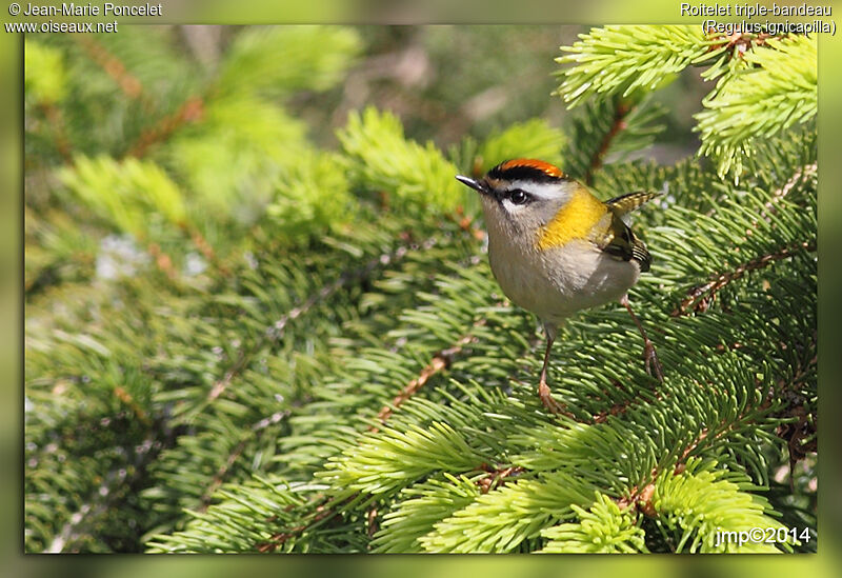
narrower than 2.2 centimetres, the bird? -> no
